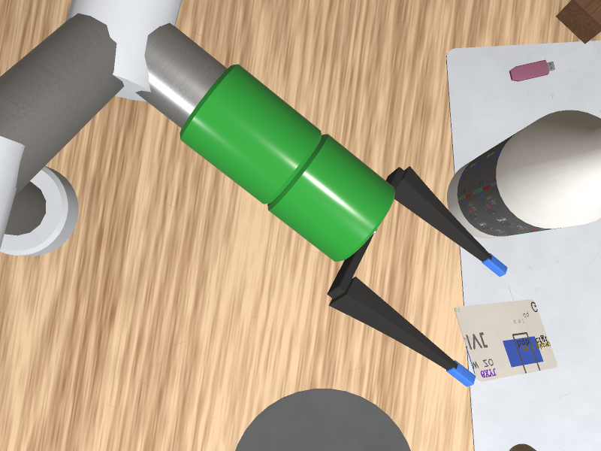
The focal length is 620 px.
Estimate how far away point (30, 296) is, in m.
0.59
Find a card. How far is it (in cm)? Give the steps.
Position in the image: (505, 339)
Edges: (499, 302), (513, 375)
Apparent span = √((513 - 499)² + (375 - 302)²) = 74 px
Actual span ≈ 5.4 cm
Distance from the camera = focal length · actual span / apparent span = 620 · 5.4 / 74 = 45.2 cm
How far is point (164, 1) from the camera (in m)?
0.39
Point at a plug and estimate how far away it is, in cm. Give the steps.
Position in the image: (531, 71)
Edges: (510, 75), (554, 65)
Apparent span = √((554 - 510)² + (75 - 65)²) = 45 px
Actual span ≈ 4.4 cm
Distance from the camera = focal length · actual span / apparent span = 620 · 4.4 / 45 = 60.6 cm
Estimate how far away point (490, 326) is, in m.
0.46
